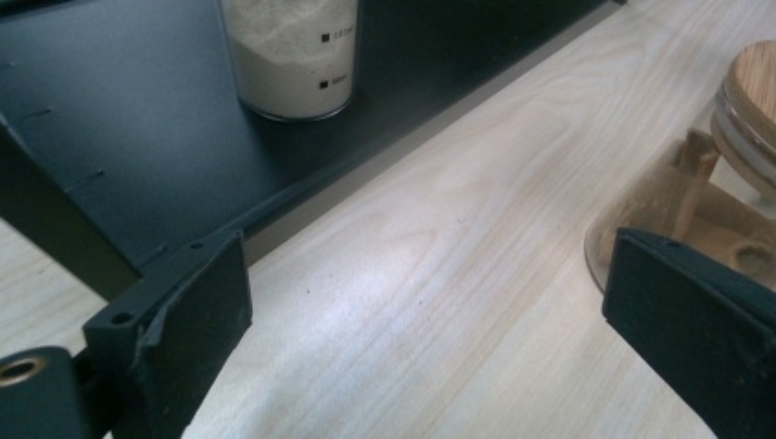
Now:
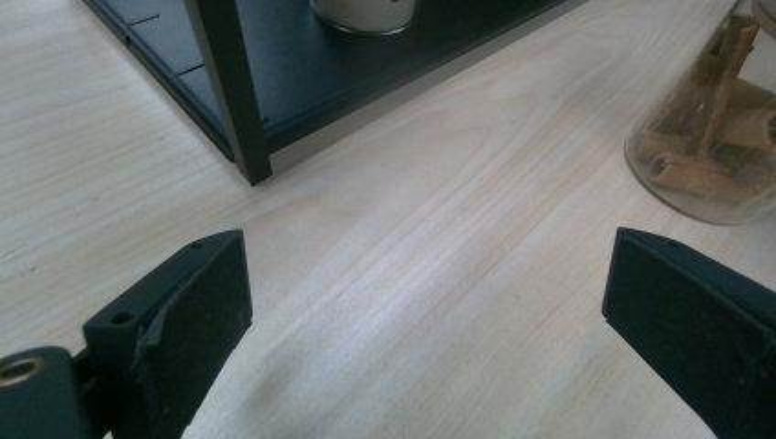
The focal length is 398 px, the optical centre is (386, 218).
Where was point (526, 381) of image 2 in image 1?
out of view
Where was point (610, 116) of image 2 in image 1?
[569, 204]
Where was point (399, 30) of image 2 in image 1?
[335, 112]
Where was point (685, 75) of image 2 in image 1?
[645, 184]
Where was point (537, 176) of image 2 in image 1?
[486, 293]
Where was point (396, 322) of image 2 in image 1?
out of view
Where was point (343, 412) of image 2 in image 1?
out of view
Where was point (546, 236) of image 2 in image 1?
[493, 377]
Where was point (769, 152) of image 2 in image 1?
hidden
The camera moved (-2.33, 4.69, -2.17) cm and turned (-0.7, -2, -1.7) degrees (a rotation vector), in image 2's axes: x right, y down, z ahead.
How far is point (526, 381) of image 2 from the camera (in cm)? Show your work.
Same point in image 1: out of view, so can't triangulate
Estimated depth ≈ 12.5 cm
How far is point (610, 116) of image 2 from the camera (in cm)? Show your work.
Same point in image 1: (569, 204)
Lens distortion: small
With the camera's turn undone = (569, 204) rotated by (0.7, 2, 1.7) degrees = (587, 205)
Disparity in y = 205 - 116 = 89 px
Pixels from centre = 205 - 218 = -13 px
Depth = (focal length · move down - pixels from centre · move ahead) / disparity = (398 · 4.69 - (-13) · (-2.17)) / 89 = (1866.62 - 28.21) / 89 = 1838.41 / 89 = 20.7 cm
